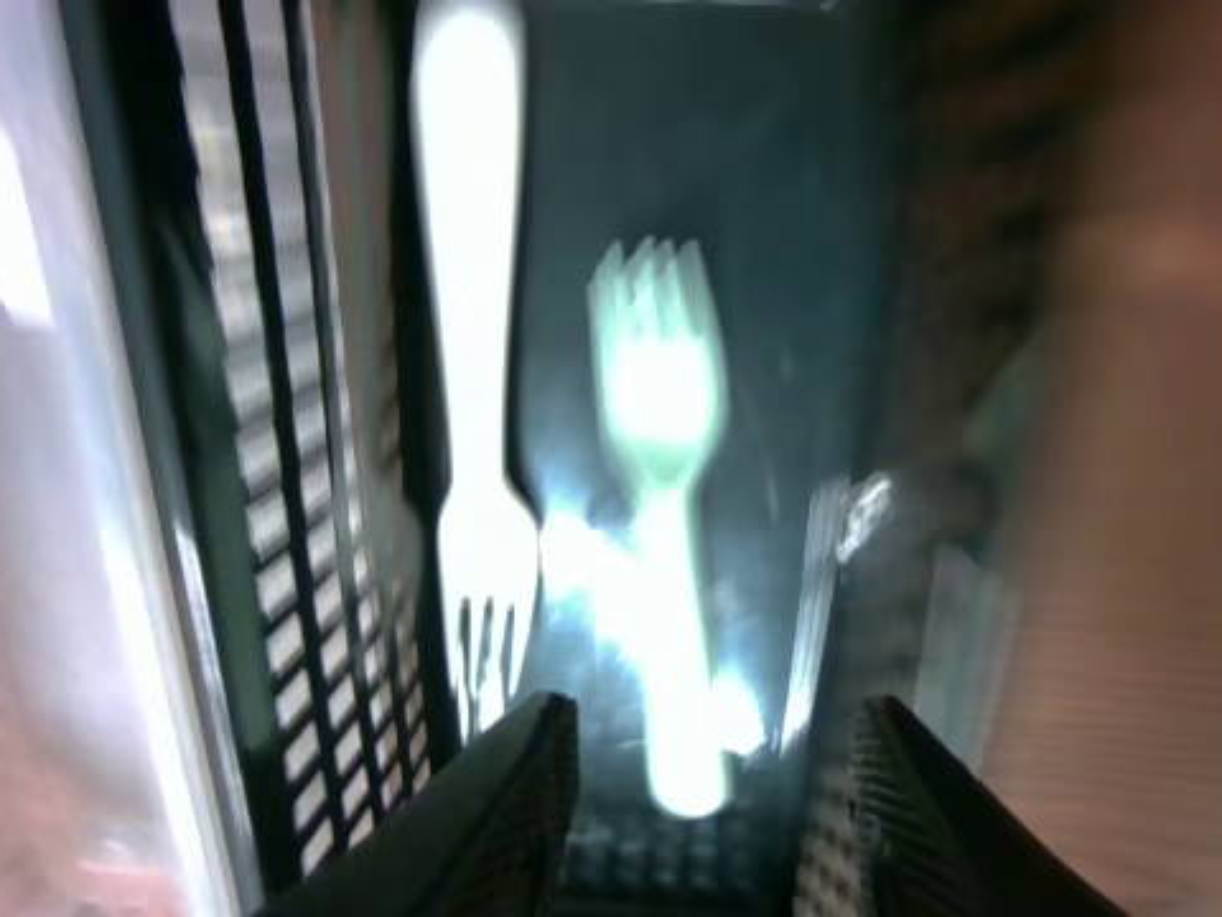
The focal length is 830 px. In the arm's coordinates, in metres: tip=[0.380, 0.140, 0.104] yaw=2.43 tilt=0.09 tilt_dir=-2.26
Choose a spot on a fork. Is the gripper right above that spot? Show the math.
Fork: pixel (658, 347)
Where the gripper would land: (714, 445)
Offset right in the picture: about -0.013 m
Offset up in the picture: about 0.024 m
Picture right, in the arm's axes = (cos(yaw), sin(yaw)) = (cos(2.43), sin(2.43)) = (-0.757, 0.653)
Picture up, in the arm's axes = (-sin(yaw), cos(yaw)) = (-0.653, -0.757)
Move = offset right * picture right + offset up * picture up = -0.013 * (-0.757, 0.653) + 0.024 * (-0.653, -0.757) = (-0.006, -0.027) m
Goal = tip + move = (0.380, 0.140) + (-0.006, -0.027) = (0.374, 0.113) m
Distance to move = sqrt((-0.006)^2 + (-0.027)^2) = 0.028 m
Lined up (within 0.02 m)? 0.028 >= 0.02, so no
